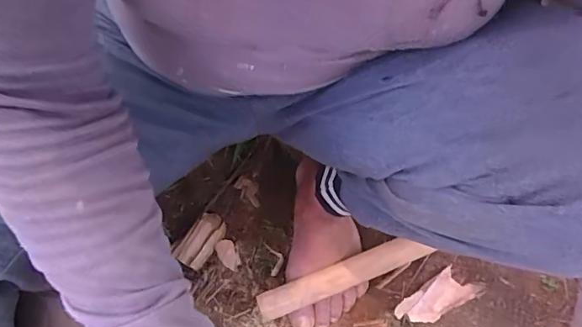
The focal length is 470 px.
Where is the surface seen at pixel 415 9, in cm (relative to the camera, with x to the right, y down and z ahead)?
(7.0, -8.6, 26.2)

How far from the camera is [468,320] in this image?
0.584 m

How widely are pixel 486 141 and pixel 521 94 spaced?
0.103ft

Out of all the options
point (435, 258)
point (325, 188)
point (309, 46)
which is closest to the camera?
point (309, 46)

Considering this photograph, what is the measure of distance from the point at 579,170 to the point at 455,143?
67mm

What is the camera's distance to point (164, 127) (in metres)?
0.439

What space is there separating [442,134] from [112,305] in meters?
0.221

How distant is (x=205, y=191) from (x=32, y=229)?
364mm

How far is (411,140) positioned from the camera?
1.013ft

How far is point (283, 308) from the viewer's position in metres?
0.547

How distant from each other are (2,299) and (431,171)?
0.345m

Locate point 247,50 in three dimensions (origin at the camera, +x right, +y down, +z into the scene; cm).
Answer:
(-3.0, -7.8, 32.1)

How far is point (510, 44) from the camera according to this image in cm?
28.1

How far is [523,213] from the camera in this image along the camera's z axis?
0.266m

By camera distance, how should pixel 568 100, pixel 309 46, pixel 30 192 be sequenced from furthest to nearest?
pixel 309 46 → pixel 30 192 → pixel 568 100

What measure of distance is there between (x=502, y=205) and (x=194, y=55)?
0.744ft

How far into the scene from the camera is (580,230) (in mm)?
250

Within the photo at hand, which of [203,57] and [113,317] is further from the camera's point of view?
[203,57]

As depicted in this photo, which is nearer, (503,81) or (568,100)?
(568,100)

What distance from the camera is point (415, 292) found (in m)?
0.582

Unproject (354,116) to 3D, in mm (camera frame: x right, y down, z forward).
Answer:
(48, -35, 352)

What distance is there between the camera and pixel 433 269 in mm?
611

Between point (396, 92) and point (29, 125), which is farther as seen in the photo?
point (396, 92)
